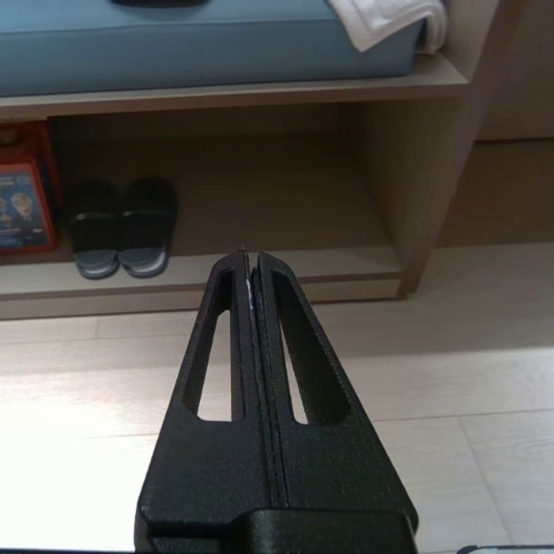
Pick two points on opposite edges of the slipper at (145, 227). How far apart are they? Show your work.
Physical span ≈ 10.2 cm
Endpoints: (120, 223), (172, 232)
Apparent span = sqrt((172 - 120)^2 + (232 - 223)^2) = 53 px
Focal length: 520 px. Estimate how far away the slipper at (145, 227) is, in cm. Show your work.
Depth = focal length * physical span / apparent span = 520 * 10.2 / 53 = 100.1 cm
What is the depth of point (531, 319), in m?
0.949
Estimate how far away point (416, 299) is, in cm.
99.0
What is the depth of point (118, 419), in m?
0.829
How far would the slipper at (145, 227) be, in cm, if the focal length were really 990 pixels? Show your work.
Depth = focal length * physical span / apparent span = 990 * 10.2 / 53 = 190.5 cm
